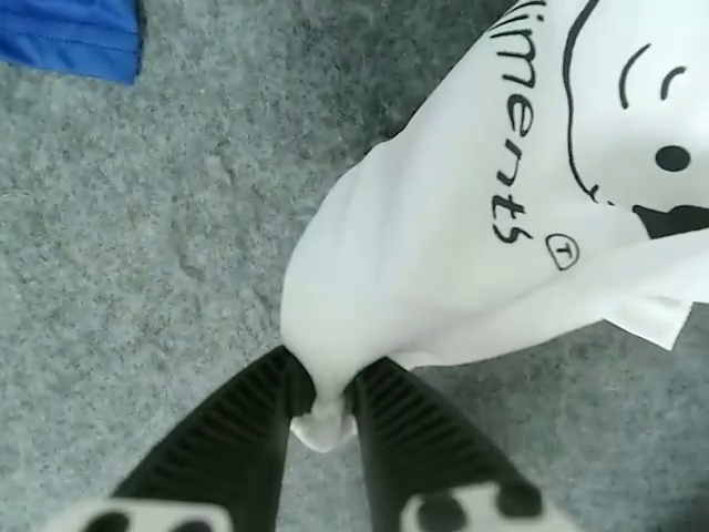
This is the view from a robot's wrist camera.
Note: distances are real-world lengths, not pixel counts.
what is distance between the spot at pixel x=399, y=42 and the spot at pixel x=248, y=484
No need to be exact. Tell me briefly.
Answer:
My estimate is 161 mm.
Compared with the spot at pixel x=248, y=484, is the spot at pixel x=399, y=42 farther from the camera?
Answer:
yep
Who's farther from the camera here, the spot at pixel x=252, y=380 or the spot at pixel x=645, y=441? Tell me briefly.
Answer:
The spot at pixel x=645, y=441 sits farther back.
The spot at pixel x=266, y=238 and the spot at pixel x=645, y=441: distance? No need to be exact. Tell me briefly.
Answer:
They're about 202 mm apart.
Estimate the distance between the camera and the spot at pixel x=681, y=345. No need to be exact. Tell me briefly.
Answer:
I'd say 225 mm.
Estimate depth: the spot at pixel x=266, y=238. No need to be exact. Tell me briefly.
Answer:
209 mm or so.
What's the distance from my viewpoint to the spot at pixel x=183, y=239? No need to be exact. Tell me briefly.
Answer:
About 209 mm from the camera.
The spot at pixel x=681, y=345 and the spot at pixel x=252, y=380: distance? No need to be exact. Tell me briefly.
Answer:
About 204 mm.
